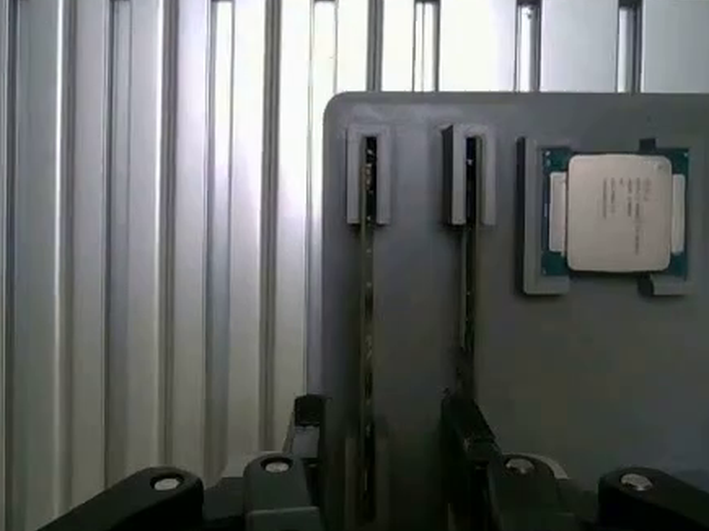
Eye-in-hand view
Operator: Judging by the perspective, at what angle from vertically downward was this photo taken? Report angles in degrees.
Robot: 5 deg
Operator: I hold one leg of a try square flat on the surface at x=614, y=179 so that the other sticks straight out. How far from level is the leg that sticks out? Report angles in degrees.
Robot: 89 deg
